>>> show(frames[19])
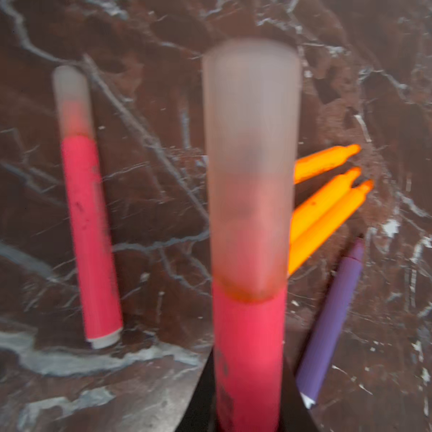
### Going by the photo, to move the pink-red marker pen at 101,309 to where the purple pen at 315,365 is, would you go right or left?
right

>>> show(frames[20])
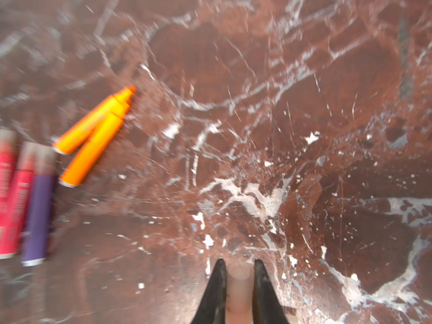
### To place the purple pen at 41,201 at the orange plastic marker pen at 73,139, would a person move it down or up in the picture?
up

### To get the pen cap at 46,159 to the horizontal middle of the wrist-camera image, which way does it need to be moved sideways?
right

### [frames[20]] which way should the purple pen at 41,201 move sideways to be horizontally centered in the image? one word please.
right

